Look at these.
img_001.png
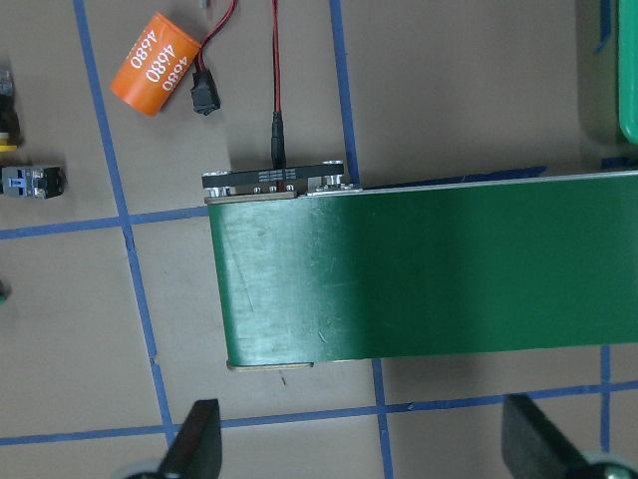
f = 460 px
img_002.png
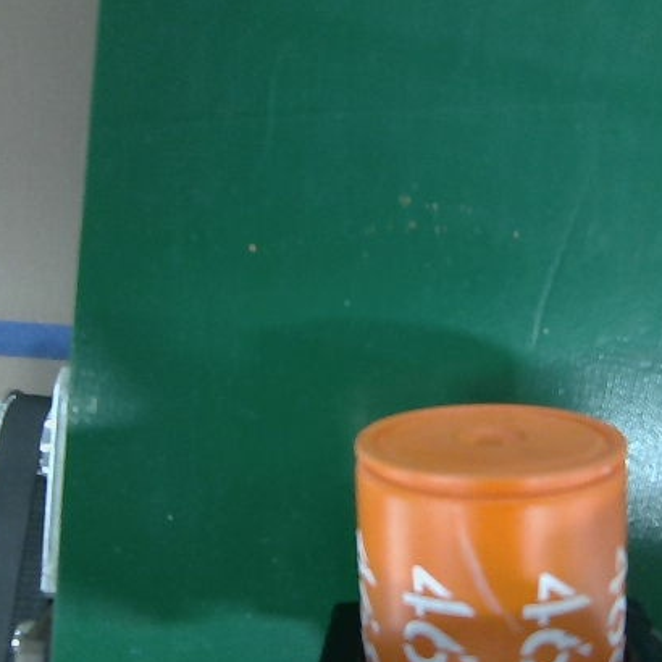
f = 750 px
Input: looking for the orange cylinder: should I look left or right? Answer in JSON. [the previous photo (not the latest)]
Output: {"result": "left"}
